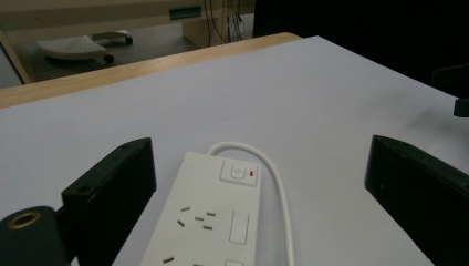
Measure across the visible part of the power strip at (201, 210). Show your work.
True span ≈ 8.4 cm
Edges: (163, 208), (257, 215)
Span in pixels = sqrt((257 - 163)^2 + (215 - 208)^2) = 94 px
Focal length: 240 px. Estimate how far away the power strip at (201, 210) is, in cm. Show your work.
Depth = focal length * true span / span in pixels = 240 * 8.4 / 94 = 21.4 cm
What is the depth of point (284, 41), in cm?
64.3
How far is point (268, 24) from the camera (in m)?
1.37
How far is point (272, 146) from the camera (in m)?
0.32
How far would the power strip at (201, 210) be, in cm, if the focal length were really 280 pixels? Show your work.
Depth = focal length * true span / span in pixels = 280 * 8.4 / 94 = 25.0 cm
